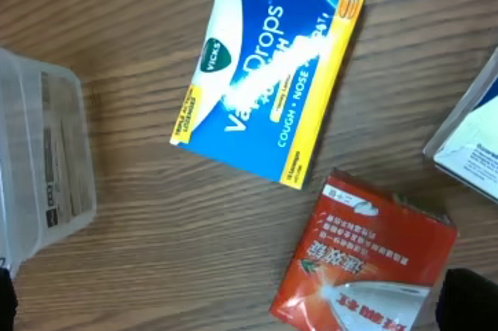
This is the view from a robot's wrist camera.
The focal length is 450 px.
I need the packet at (366,267) lined up with the gripper without moving the gripper. Should I move it left or right, as it appears in the image?
Left
Moving 20 cm along the pointing direction, do the gripper's fingertips overshoot the packet at (366,267)?
Yes
